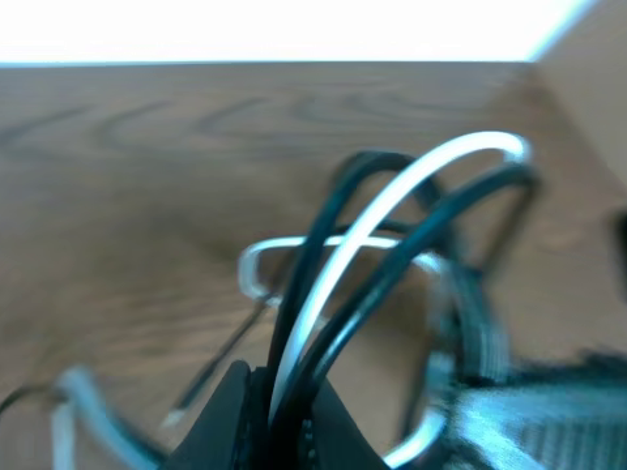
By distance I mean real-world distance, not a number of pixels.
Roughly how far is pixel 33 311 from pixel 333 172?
1.133ft

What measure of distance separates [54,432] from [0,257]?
148 millimetres

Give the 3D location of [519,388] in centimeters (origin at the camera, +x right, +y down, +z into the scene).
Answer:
(6.1, 4.6, 13.2)

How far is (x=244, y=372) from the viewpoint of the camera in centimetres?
8.5

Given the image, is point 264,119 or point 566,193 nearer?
point 264,119

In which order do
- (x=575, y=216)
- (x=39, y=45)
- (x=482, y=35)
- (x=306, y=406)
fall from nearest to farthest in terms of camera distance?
(x=306, y=406) < (x=39, y=45) < (x=575, y=216) < (x=482, y=35)

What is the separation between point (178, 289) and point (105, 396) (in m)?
0.105

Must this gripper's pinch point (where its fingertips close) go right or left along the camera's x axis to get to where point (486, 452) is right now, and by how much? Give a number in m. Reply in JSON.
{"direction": "right", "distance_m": 0.060}

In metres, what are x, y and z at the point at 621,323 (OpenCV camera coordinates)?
(0.402, 0.116, 0.590)

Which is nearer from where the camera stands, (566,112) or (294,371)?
(294,371)

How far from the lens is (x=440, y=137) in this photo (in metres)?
0.632

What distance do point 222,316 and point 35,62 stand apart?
33.9cm

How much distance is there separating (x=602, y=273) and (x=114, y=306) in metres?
0.635

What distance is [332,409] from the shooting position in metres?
0.071

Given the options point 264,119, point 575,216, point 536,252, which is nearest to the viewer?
point 264,119

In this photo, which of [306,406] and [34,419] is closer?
[306,406]

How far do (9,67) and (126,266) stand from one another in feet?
0.838

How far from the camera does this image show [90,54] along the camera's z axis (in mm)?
446

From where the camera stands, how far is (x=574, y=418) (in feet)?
0.419

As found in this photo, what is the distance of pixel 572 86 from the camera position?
798 millimetres

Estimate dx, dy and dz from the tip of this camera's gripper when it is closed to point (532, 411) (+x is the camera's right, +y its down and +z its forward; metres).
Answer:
(0.073, 0.018, 0.034)

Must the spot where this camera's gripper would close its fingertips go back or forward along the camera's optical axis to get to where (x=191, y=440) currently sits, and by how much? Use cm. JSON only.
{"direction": "back", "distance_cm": 3.5}

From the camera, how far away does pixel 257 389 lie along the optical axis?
79 mm

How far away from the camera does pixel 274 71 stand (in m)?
0.564

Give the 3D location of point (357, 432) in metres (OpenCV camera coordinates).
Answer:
(0.006, 0.030, 0.065)

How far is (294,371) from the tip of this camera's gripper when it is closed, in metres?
0.019

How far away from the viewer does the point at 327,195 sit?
496mm
